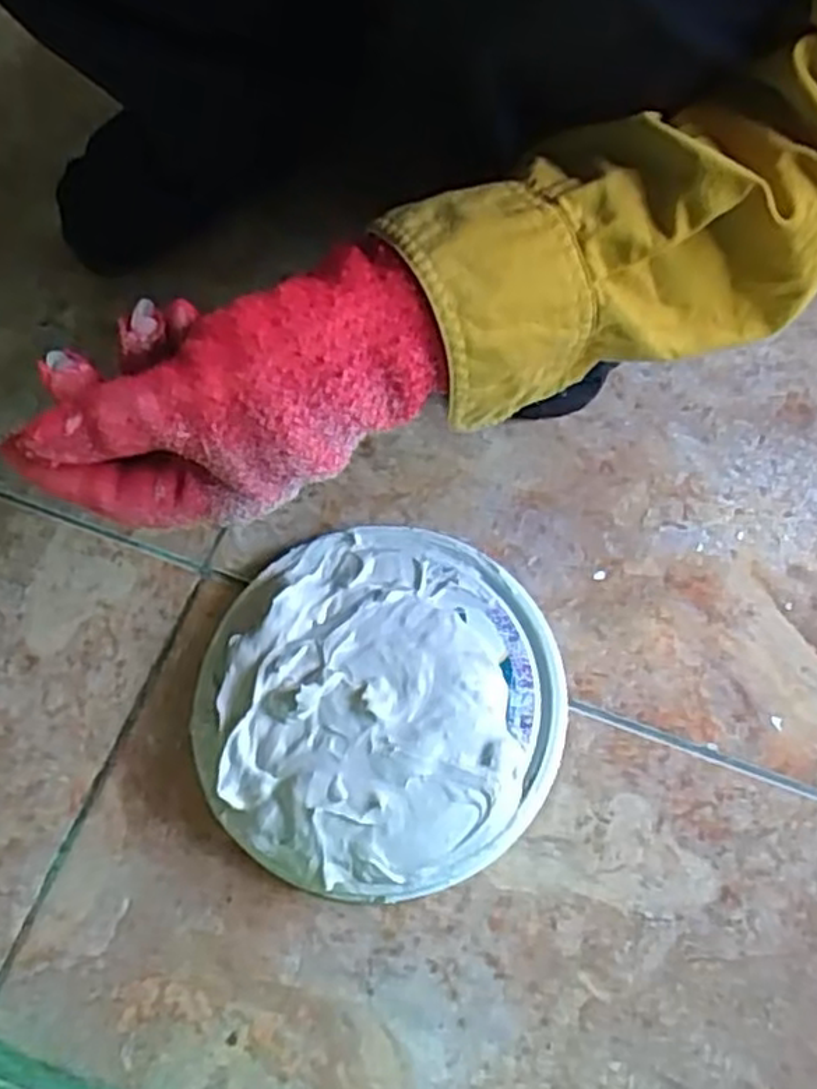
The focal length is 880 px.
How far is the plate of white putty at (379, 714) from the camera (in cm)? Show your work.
Edges: (190, 717), (568, 717)
Real size ≈ 18.0 cm
Apparent size = 568 − 190 = 378 px
Depth = focal length × real size ÷ apparent size = 880 × 18.0 ÷ 378 = 41.9 cm
